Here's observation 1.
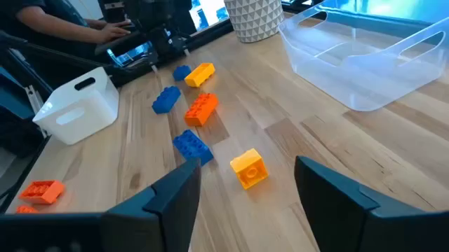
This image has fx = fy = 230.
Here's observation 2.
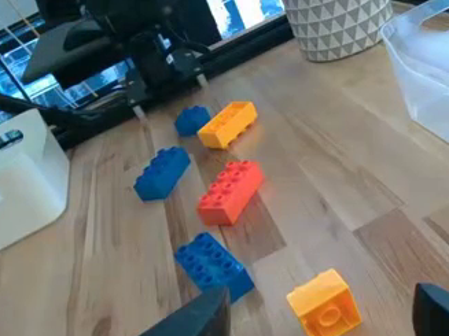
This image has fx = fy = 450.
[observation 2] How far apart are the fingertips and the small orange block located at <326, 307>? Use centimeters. 13.8 centimetres
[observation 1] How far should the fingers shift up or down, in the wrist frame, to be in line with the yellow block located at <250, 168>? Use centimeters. 7.2 centimetres down
